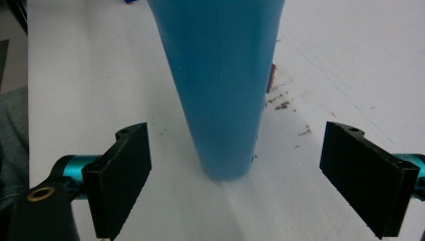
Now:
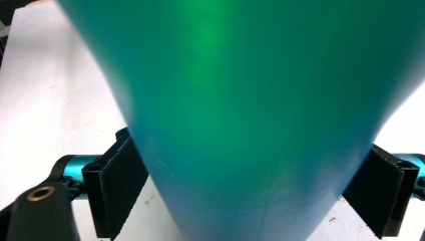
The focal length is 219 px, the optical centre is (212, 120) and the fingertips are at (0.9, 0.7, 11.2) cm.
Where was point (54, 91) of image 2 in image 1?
[79, 49]
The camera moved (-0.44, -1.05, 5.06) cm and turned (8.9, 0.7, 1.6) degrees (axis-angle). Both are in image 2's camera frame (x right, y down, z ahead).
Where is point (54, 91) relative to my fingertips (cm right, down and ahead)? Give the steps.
In image 1: (79, 49)
Lens distortion: small
Without the rotation = (79, 49) rotated by (-8.9, -0.7, -1.6) degrees = (79, 88)
Disparity in x = 79 - 54 = 25 px
Pixels from centre = 79 - 212 = -133 px
Depth = (focal length * move right - pixels from centre * move ahead) / disparity = (219 * (-0.44) - (-133) * 5.06) / 25 = (-96.36 - (-672.98)) / 25 = 576.62 / 25 = 23.1 cm
Right of the camera = (x - centre x) * depth / focal length = (54 - 212) * 23.1 / 219 = -16.7 cm
Down from the camera = (y - centre y) * depth / focal length = (91 - 120) * 23.1 / 219 = -3.1 cm
From the fingertips = (right, down, depth) - fingertips = (-16.7, -3.1, 23.1) - (0.9, 0.7, 11.2) = (-17.6, -3.8, 11.9) cm
If I closed now, would that point be between the fingertips? no
